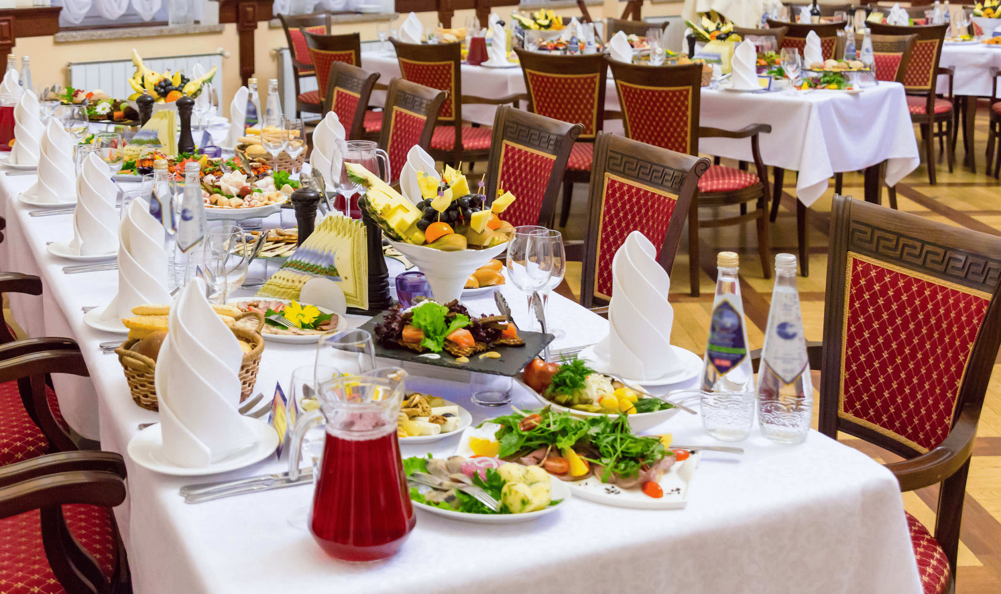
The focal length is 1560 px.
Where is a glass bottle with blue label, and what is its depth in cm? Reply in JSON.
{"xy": [784, 364], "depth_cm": 198.4}
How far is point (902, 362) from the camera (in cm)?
245.8
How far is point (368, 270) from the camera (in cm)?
249.1
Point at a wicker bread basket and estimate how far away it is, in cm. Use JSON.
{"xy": [148, 366], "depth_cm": 204.3}
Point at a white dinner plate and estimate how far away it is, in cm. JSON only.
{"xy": [158, 461], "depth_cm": 190.5}
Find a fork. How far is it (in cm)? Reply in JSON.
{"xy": [241, 410], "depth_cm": 207.1}
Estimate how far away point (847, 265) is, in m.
2.542
